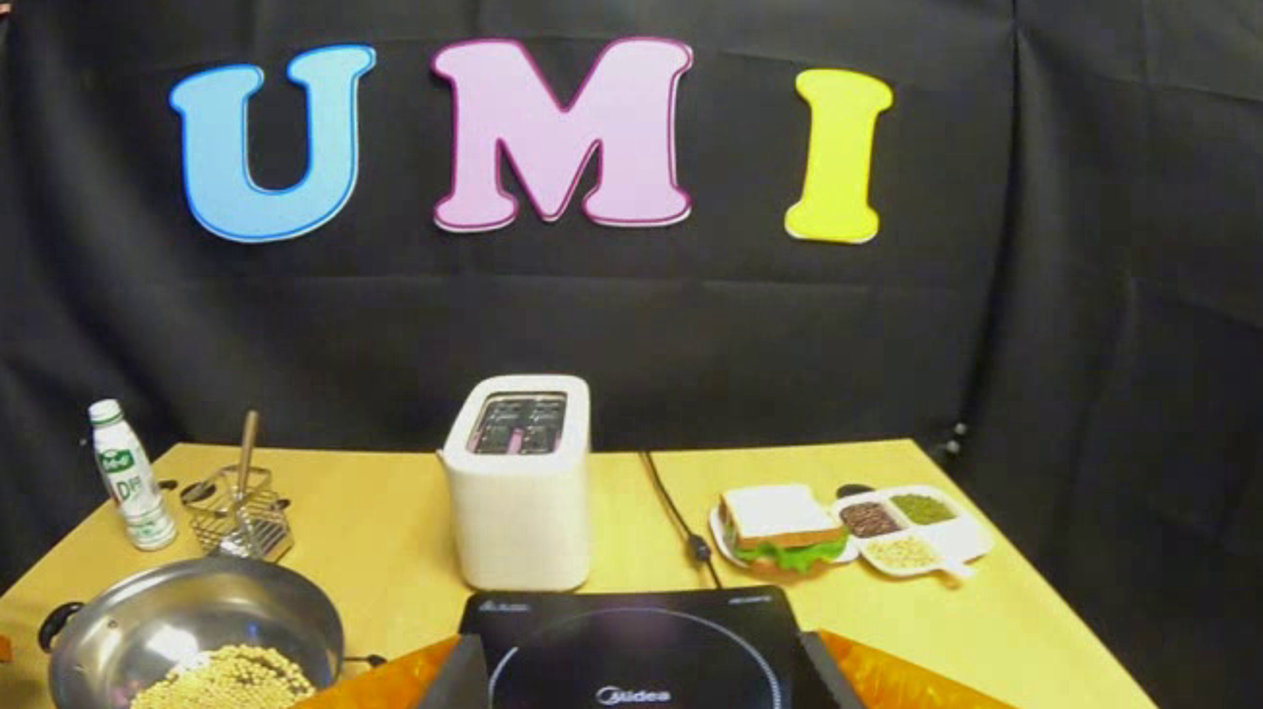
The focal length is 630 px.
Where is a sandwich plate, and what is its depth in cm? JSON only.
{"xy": [781, 527], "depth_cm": 59.8}
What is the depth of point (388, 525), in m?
0.69
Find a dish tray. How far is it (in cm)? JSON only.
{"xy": [917, 529], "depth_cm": 62.6}
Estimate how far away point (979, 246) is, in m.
1.02
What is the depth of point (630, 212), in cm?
91.0
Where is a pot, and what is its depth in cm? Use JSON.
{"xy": [190, 636], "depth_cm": 40.9}
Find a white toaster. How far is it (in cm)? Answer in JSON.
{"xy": [520, 479], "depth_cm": 52.3}
